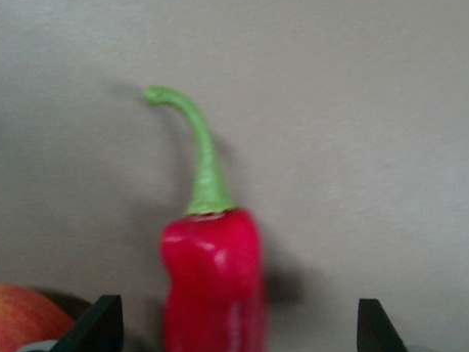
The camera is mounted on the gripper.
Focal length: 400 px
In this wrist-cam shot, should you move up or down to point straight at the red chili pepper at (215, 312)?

Up.

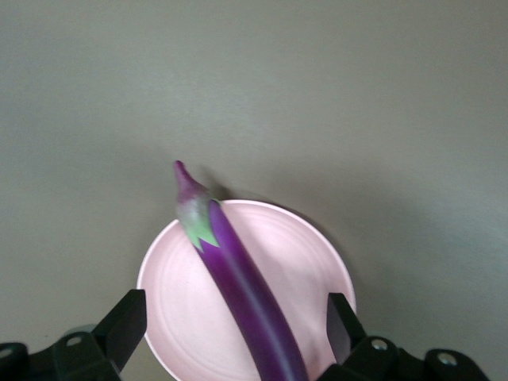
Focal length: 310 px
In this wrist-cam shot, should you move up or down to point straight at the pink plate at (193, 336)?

Down.

